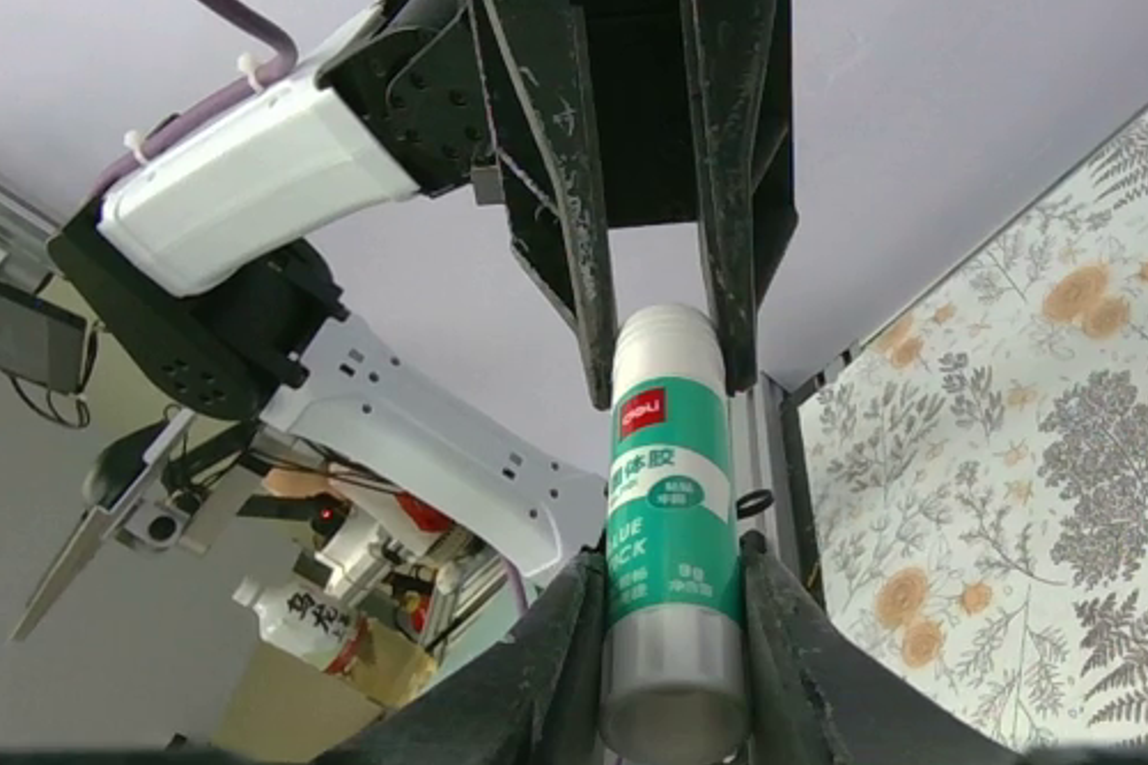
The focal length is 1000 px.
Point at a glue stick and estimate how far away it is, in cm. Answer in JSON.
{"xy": [676, 676], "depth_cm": 11.8}
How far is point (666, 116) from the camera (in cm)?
22.7
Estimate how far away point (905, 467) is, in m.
0.655
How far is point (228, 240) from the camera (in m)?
0.427
